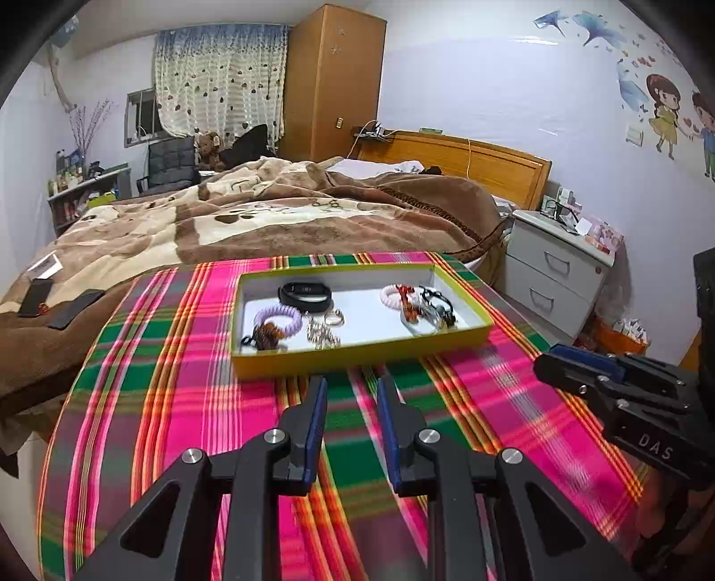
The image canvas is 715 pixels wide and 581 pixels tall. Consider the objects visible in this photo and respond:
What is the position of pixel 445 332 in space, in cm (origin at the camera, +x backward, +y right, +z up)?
(-27.0, 9.3, -2.0)

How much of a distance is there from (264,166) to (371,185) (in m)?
0.591

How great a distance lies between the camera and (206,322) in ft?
0.962

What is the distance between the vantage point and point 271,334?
264mm

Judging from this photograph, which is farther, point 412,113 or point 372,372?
point 412,113

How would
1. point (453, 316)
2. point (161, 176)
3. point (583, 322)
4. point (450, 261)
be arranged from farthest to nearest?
1. point (161, 176)
2. point (583, 322)
3. point (450, 261)
4. point (453, 316)

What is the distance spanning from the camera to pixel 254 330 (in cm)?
25.0

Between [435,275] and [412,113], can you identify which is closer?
[435,275]

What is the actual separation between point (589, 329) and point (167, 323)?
4.325 feet

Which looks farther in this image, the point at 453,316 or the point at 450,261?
the point at 450,261

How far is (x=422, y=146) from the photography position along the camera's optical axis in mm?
1491

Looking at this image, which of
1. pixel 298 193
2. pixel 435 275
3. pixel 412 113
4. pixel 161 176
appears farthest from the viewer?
pixel 161 176

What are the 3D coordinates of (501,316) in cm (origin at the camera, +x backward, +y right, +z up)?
(-36.3, 21.6, -0.6)

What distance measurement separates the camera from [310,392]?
0.349ft

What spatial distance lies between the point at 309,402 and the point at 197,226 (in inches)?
31.80

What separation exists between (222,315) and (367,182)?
3.918 feet

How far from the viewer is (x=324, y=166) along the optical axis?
1786 millimetres

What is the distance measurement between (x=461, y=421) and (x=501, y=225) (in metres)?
0.879

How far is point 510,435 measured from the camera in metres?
0.202

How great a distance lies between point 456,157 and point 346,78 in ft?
3.724

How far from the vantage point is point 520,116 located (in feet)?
3.138

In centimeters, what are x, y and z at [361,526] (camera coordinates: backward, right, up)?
(-14.0, 0.5, -14.0)

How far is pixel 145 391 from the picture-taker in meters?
0.198
